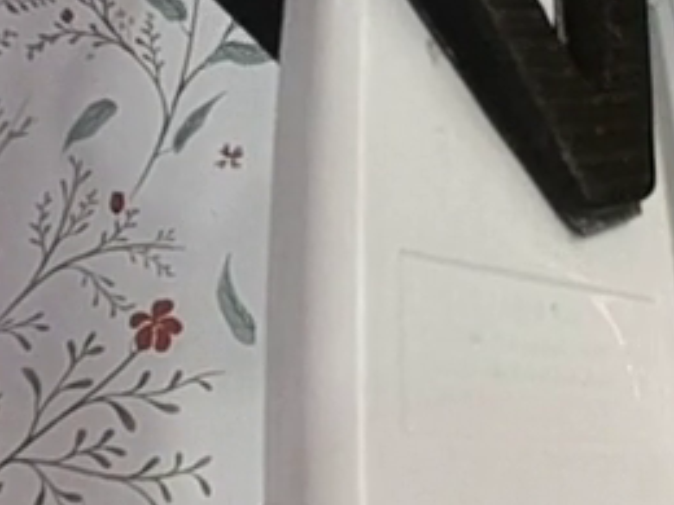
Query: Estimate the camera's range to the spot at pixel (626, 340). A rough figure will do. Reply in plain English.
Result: From the viewpoint of this photo, the spot at pixel (626, 340) is 10 cm away.
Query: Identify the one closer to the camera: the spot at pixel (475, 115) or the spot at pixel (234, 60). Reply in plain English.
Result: Looking at the spot at pixel (475, 115) and the spot at pixel (234, 60), the camera sits closer to the spot at pixel (475, 115).
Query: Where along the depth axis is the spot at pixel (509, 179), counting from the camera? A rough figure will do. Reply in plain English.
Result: The scene depth at the spot at pixel (509, 179) is 10 cm.
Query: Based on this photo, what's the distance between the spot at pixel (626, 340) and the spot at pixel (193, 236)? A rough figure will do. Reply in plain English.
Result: The actual distance between the spot at pixel (626, 340) and the spot at pixel (193, 236) is close to 23 cm.
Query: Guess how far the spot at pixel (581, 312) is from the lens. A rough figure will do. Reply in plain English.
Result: Along the camera's viewing axis, the spot at pixel (581, 312) is 10 cm out.
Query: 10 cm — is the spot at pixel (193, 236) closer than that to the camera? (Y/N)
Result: N
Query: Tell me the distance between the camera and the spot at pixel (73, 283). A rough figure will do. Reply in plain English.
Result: The range from the camera to the spot at pixel (73, 283) is 30 cm.
